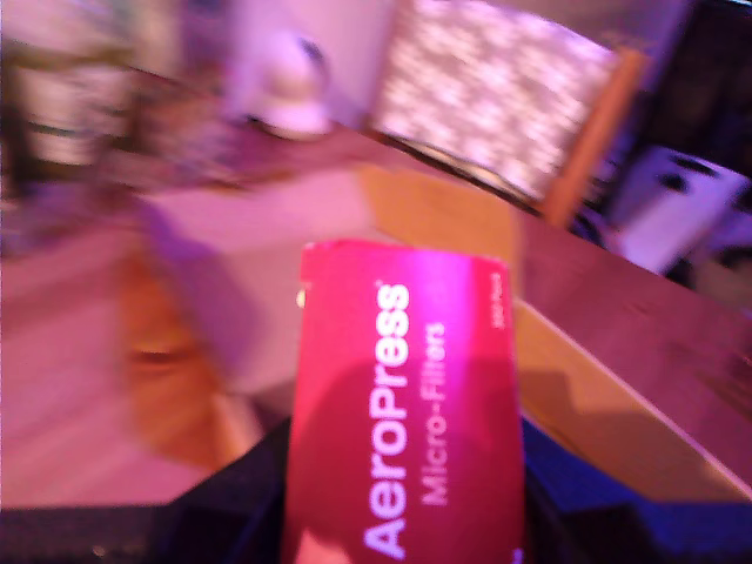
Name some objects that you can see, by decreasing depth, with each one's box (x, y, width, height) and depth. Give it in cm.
1. patterned chair: [370, 0, 275, 227], 65.5 cm
2. white jar: [260, 32, 71, 108], 63.2 cm
3. open cardboard box: [142, 166, 610, 336], 42.9 cm

